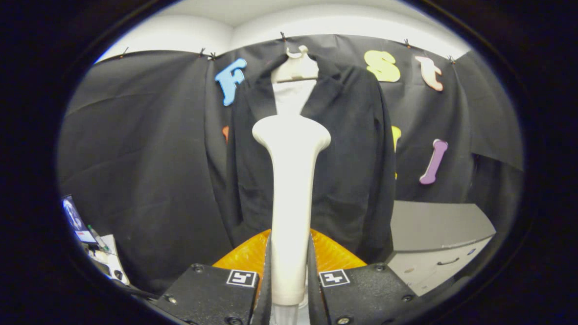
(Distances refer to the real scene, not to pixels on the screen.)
### Find the distance between the spot at pixel [342, 88] and the spot at pixel [371, 182]. Roughly is fine. Reply in plain English.
25 centimeters

### Between the spot at pixel [310, 96] and the spot at pixel [181, 138], what's closest to the camera? Reply in plain English.
The nearer one is the spot at pixel [310, 96].

### Which is nearer to the camera, would you say: the spot at pixel [342, 88] or the spot at pixel [165, 153]? Reply in plain English.
The spot at pixel [342, 88] is closer to the camera.

### Guess how far the spot at pixel [313, 109] is from the lens. Roughly is fine. Reply in plain English.
It's roughly 32 centimeters from the lens.

### Estimate the camera's range to the spot at pixel [364, 174]. Roughly is fine. Reply in plain English.
31 centimeters from the camera.

### distance from the spot at pixel [364, 174] to the spot at pixel [165, 153]? Roughly is fine. Reply in plain English.
Around 96 centimeters, point to point.

